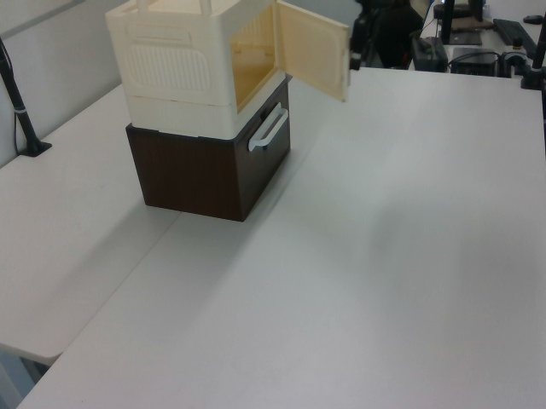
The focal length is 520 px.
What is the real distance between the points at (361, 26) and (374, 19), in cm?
5.2
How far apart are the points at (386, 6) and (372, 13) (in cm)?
2.7
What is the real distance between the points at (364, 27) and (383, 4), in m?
0.058
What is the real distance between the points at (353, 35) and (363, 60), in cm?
12.1
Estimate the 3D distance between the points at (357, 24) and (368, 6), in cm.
4.1
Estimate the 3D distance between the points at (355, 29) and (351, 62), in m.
0.077
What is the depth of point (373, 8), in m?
0.970
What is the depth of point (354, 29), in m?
0.973
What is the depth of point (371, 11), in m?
0.976
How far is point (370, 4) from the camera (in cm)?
96.8
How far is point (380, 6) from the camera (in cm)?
97.0
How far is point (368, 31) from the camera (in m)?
1.007
